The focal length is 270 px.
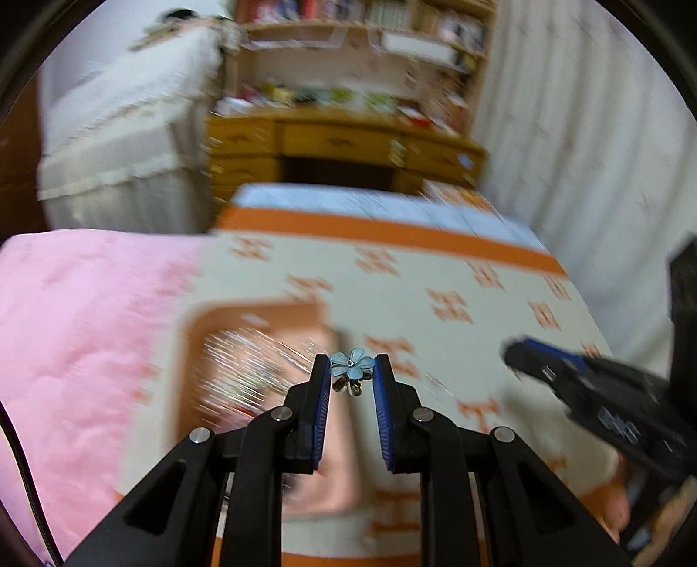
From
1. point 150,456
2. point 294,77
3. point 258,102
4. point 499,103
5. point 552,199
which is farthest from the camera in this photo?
point 294,77

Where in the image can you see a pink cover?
[87,332]

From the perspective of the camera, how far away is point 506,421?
0.216 m

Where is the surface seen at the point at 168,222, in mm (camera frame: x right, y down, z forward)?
(-877, -363, 1069)

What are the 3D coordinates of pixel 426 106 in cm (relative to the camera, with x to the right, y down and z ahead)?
(41.7, -99.7, 111.0)

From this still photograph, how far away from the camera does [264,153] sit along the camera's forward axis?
0.952 m

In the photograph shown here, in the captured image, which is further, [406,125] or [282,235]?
[406,125]

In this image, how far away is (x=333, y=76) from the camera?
1.093 m

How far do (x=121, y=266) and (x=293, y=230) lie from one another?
0.462 m

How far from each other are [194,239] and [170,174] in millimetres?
659

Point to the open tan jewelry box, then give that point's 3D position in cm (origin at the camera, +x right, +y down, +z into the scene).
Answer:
[262,375], at (-7.7, 7.2, 22.8)

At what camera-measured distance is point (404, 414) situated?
8.3 centimetres

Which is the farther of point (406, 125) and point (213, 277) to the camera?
point (406, 125)

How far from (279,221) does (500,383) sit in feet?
1.262

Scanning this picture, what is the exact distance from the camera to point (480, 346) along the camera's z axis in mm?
279

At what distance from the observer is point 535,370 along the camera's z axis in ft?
0.424

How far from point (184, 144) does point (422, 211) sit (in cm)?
106.3

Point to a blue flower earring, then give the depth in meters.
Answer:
[351,367], 0.124 meters

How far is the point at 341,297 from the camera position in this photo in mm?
310

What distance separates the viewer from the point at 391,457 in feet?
0.225
